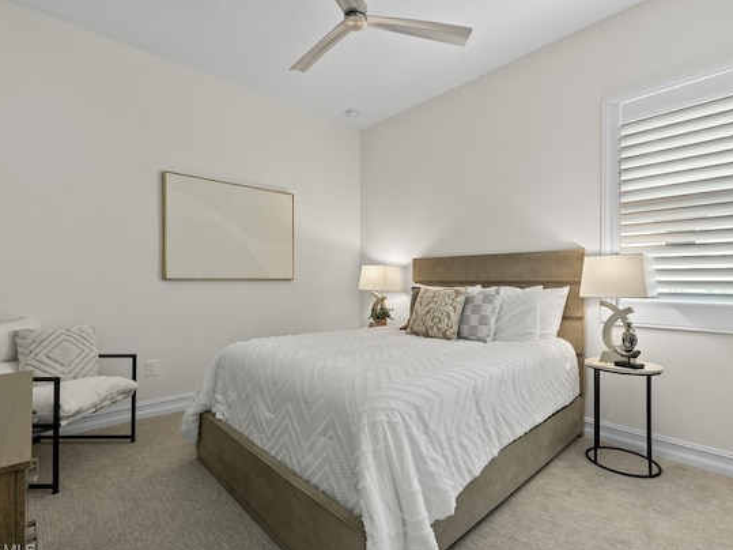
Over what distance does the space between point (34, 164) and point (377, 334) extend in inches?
104

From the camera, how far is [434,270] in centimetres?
383

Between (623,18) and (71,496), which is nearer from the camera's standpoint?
(71,496)

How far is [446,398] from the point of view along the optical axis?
1.56 metres

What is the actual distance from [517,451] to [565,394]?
0.76 m

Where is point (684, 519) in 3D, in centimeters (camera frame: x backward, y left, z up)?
(-178, -148, -113)

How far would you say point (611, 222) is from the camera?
2.69 meters

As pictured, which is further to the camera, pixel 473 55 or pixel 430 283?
pixel 430 283

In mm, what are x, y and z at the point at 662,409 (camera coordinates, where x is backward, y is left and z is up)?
(-2460, -1893, -854)

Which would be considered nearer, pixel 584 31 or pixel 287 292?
pixel 584 31

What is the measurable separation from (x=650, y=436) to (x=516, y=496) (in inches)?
38.2

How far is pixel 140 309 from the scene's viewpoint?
3.23 meters

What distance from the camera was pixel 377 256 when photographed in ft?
14.9

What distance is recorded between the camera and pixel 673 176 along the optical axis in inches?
96.1

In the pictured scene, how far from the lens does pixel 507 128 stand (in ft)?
10.9

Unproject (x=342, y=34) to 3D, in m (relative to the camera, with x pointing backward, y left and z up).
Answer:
(-2.19, 0.13, 1.32)

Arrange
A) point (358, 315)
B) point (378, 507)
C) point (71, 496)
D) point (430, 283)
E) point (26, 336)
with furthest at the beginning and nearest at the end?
point (358, 315) → point (430, 283) → point (26, 336) → point (71, 496) → point (378, 507)

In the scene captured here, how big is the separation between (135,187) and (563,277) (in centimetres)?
338

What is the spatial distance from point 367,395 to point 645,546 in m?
1.35

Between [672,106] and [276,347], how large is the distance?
284 centimetres

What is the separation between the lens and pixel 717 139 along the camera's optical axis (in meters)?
2.28

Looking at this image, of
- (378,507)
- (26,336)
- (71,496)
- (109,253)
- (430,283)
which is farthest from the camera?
(430,283)

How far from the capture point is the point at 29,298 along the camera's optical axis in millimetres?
2756
